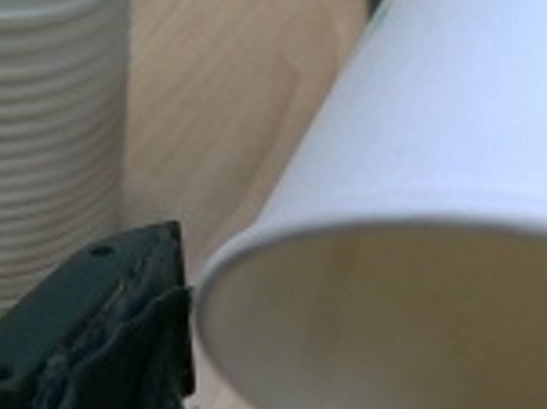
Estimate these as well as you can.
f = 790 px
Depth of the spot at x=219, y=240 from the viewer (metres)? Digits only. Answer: 0.272
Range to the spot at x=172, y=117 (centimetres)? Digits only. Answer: 31.3
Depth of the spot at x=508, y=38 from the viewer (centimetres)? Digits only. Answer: 7.3
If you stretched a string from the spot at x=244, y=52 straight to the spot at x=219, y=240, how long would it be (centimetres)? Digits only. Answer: 11.1
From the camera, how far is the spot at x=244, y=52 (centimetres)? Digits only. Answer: 35.2
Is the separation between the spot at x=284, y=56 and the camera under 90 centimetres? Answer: yes
